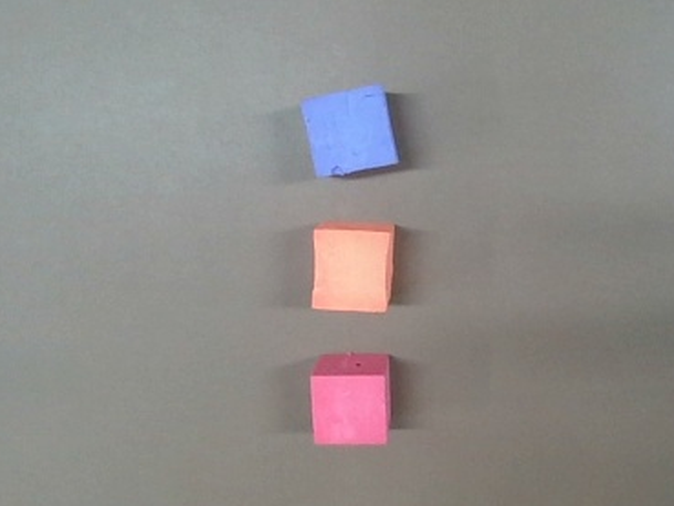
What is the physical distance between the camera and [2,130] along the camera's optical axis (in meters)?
0.629

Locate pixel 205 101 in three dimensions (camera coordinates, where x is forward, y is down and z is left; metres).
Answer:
(0.606, -0.124, 0.107)

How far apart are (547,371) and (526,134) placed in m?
0.205

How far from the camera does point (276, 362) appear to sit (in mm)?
629

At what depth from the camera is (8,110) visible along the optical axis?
0.626m

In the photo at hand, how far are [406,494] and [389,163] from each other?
0.995 ft

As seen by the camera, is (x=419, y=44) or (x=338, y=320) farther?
(x=338, y=320)

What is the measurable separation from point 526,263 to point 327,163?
0.191 meters

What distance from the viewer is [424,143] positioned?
589 mm

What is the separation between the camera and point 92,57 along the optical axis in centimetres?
61.2

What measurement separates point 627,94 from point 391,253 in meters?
0.232

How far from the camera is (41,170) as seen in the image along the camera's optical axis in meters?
0.630

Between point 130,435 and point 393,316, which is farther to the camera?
point 130,435

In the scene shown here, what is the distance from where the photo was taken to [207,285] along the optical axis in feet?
2.057

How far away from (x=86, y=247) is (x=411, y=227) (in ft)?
0.921

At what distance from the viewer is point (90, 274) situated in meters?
0.638

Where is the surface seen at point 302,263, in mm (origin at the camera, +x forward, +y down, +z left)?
(615, 10, 28)

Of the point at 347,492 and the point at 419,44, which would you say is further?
the point at 347,492

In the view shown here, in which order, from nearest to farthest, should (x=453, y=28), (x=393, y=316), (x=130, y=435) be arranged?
(x=453, y=28) → (x=393, y=316) → (x=130, y=435)

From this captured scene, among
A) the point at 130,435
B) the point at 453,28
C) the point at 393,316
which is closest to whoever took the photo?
the point at 453,28

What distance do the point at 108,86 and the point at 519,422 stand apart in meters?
0.452

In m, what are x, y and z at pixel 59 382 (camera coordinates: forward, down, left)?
(0.655, 0.117, 0.247)

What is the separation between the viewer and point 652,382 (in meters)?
0.590
